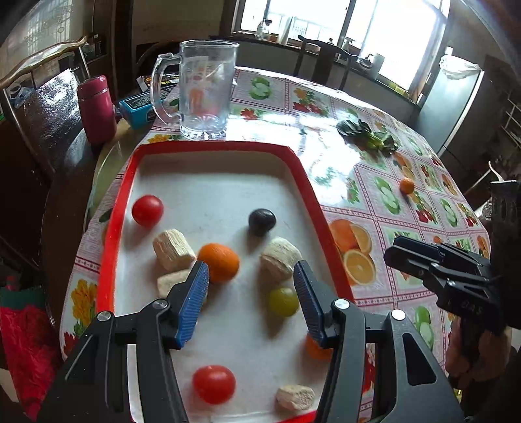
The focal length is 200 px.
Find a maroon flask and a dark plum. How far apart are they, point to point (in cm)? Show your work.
Maroon flask: pixel (97, 109), depth ≈ 25.1 cm
Dark plum: pixel (261, 221), depth ≈ 19.4 cm
Difference across the image ≈ 35.4 cm
Depth difference = 25.1 − 19.4 = 5.7 cm
Straight-line distance = √(difference across the image² + depth difference²) = √(35.4² + 5.7²) = 35.9 cm
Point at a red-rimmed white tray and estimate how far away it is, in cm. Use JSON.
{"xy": [114, 234], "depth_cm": 15.4}
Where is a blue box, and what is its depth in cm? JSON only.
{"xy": [138, 109], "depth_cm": 27.4}
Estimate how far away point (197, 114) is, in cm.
26.0
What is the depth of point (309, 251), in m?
0.20
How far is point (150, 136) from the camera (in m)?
0.28
